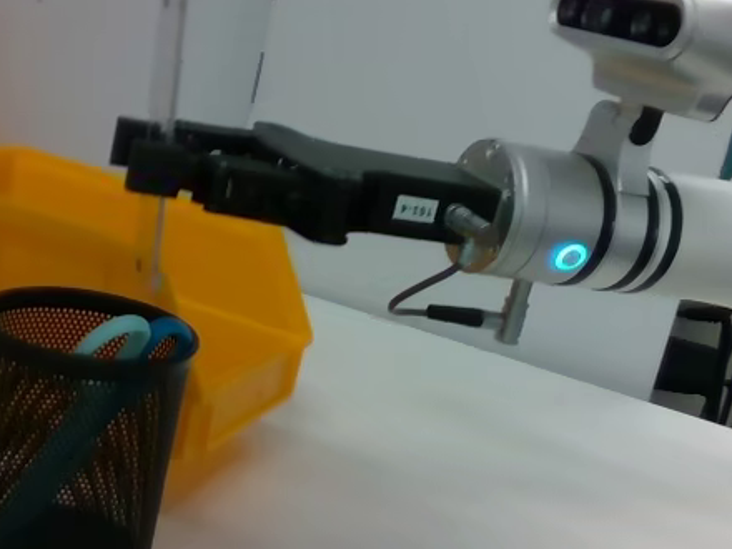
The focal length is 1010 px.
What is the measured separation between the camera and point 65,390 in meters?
0.34

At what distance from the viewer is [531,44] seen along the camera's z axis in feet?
2.74

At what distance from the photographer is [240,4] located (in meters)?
0.84

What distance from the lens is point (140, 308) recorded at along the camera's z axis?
0.41 m

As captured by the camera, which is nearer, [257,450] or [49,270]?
[49,270]

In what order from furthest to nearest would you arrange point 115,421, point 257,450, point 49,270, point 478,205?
point 257,450 > point 49,270 > point 478,205 > point 115,421

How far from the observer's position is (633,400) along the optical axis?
826 millimetres

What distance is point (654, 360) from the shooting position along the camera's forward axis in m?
0.85

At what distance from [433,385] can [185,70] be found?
0.31m

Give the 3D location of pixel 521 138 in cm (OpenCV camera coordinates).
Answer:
(12.9, -11.3, 85.0)

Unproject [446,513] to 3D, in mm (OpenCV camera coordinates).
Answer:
(42, 125, 538)

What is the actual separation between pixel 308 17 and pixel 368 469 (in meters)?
0.46

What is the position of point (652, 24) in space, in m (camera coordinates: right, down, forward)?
(0.105, -0.092, 0.379)

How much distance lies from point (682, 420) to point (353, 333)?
262 mm

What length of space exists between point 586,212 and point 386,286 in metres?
0.50

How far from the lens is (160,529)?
1.479ft

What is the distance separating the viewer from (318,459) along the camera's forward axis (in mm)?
565

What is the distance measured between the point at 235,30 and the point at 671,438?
47.0cm

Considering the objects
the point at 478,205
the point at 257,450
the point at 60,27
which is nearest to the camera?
the point at 478,205

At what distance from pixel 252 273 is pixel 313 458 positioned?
10.9cm

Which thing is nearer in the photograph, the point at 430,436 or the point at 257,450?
the point at 257,450

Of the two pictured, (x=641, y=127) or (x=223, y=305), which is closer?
(x=641, y=127)

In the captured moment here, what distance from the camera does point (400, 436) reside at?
0.63m
